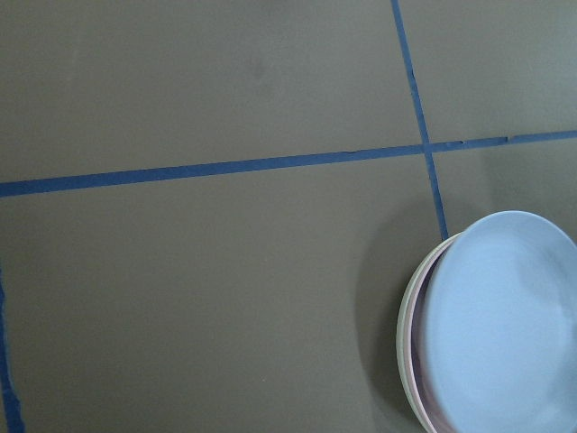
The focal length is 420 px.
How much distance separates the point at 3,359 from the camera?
0.28 m

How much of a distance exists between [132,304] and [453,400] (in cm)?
29.7

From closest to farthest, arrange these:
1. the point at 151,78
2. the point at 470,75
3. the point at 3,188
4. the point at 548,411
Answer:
the point at 3,188 < the point at 151,78 < the point at 548,411 < the point at 470,75

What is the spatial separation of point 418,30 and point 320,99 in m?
0.16

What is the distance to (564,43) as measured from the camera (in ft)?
1.87

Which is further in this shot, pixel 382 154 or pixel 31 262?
pixel 382 154

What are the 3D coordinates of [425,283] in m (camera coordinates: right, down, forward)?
(0.130, 0.061, 0.397)

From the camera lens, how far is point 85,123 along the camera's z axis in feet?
1.05

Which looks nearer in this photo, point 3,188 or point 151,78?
point 3,188

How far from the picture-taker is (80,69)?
0.33m

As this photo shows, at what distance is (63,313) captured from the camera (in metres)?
0.30

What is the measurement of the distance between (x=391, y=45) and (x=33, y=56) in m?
0.34

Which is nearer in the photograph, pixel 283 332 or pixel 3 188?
pixel 3 188

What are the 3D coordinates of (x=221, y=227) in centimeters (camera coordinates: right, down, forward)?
(-5.7, 0.7, 35.3)

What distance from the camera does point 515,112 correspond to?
20.21 inches

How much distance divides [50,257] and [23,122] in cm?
10.1

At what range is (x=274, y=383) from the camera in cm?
35.4

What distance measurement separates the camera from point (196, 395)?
0.33 m

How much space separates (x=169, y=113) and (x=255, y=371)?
22.6cm

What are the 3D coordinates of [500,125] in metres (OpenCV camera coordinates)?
(0.253, -0.111, 0.500)

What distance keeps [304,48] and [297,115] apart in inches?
2.76

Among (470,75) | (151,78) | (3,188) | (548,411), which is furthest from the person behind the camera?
(470,75)

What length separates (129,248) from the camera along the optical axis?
0.32m
